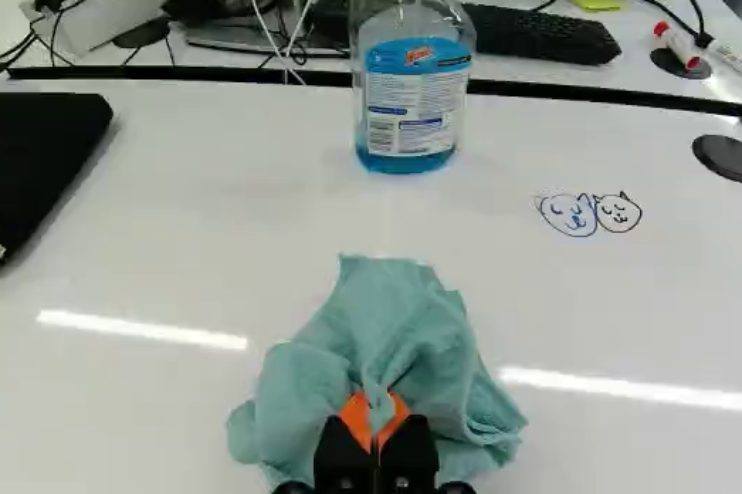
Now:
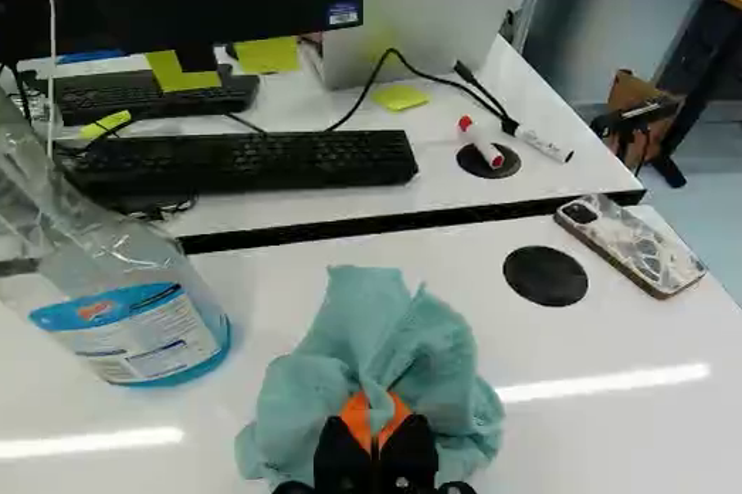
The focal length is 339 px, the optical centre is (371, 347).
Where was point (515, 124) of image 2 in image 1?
[710, 38]
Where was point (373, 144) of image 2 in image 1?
[577, 26]
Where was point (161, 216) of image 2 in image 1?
hidden
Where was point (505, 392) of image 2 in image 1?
[690, 228]
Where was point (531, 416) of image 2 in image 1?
[712, 248]
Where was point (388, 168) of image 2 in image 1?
[592, 45]
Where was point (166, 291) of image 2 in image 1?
[463, 58]
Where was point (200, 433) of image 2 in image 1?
[429, 206]
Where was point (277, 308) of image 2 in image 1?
[486, 137]
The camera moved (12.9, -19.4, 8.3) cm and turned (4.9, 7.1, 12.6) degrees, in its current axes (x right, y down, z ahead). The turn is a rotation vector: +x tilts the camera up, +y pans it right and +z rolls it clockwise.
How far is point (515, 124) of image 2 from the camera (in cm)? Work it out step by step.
Same point in image 1: (710, 38)
Lens distortion: too large to triangulate
Estimated depth ≈ 50.6 cm
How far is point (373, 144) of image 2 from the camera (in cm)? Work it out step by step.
Same point in image 1: (577, 26)
Lens distortion: too large to triangulate
Estimated depth ≈ 46.4 cm
